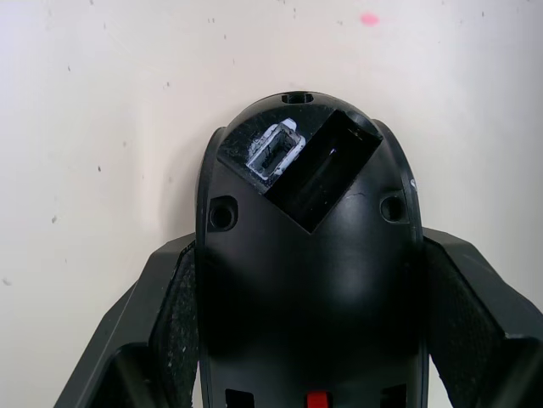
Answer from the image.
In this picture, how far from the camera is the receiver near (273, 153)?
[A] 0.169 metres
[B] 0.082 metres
B
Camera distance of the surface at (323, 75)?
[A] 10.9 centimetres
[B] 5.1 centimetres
A
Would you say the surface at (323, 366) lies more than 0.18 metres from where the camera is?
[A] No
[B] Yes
A
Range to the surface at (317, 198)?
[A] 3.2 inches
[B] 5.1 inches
A
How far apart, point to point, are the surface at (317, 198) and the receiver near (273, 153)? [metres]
0.015 metres
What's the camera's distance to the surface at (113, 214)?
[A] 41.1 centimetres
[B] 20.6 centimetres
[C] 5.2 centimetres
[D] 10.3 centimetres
D
